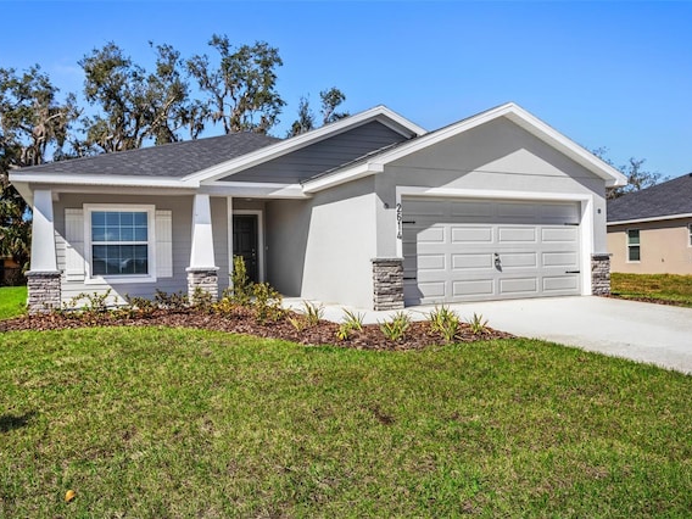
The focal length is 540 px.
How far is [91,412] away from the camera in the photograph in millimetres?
4874

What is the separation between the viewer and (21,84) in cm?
2662

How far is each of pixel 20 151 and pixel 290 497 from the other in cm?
2825

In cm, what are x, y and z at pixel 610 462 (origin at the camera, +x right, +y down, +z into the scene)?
(189, 144, 388)

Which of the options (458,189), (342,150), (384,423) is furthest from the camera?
(342,150)

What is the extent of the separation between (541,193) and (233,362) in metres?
8.84

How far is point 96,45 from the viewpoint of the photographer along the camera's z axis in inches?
1121

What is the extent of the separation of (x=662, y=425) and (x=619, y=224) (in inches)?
876

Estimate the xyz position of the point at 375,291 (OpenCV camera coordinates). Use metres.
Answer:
(0.59, 0.64, 10.67)

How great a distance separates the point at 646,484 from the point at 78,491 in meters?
3.73

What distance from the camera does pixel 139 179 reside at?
38.2 feet

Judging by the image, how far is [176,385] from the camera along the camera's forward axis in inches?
221

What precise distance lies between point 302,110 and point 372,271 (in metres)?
25.1

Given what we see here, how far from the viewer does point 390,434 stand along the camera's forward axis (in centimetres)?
437

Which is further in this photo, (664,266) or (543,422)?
(664,266)

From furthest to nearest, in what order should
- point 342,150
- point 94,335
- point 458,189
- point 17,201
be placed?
point 17,201, point 342,150, point 458,189, point 94,335

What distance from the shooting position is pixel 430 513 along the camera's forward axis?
326 cm

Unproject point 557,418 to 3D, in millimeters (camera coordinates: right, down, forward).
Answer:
(1821, 1371, 4690)

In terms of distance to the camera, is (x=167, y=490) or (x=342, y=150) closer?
(x=167, y=490)

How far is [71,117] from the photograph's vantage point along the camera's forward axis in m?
27.7

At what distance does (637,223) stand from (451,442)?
2264cm

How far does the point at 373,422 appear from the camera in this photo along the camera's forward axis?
461 centimetres

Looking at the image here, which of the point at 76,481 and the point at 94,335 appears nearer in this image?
the point at 76,481
